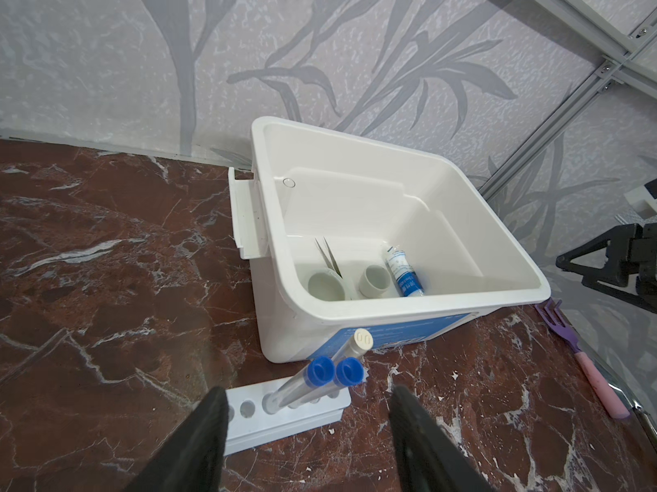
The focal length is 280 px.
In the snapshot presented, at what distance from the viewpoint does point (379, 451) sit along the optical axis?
1.046ft

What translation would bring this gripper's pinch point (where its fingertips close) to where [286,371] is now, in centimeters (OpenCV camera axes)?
(-4.3, 8.9, 23.3)

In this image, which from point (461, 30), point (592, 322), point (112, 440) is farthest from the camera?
point (592, 322)

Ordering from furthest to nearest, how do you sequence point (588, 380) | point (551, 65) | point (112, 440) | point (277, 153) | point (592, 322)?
point (592, 322), point (551, 65), point (588, 380), point (277, 153), point (112, 440)

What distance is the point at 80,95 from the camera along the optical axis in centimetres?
37.8

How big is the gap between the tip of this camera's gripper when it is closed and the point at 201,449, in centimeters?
3.5

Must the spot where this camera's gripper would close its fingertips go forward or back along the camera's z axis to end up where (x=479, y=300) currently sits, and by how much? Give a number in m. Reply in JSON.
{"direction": "forward", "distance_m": 0.172}

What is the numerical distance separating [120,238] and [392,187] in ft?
1.284

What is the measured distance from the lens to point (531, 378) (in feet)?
1.615

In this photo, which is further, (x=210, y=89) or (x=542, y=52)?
(x=542, y=52)

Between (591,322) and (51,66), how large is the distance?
1.084 metres

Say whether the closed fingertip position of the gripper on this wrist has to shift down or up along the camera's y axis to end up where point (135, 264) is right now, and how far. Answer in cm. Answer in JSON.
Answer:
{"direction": "up", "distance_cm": 2.9}

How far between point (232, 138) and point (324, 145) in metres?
0.239

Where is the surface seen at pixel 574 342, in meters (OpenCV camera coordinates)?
(0.490, 0.180, 0.591)

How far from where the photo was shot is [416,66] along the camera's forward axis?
1.694ft

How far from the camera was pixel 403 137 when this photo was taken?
2.074 ft

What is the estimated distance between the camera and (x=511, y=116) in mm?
684

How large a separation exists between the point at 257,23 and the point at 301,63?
0.280 ft

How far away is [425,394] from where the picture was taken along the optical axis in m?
0.387

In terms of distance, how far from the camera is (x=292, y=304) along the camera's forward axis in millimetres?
186

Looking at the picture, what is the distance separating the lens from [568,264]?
1.306ft

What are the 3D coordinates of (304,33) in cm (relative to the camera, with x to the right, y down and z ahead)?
(-3.8, -30.3, 41.8)

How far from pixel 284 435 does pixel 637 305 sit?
18.07 inches

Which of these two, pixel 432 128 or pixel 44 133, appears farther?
pixel 432 128

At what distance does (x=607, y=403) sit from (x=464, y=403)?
1.040ft

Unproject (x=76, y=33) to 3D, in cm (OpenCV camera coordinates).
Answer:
(-32.4, -25.5, 33.0)

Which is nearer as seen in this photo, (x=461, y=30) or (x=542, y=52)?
(x=461, y=30)
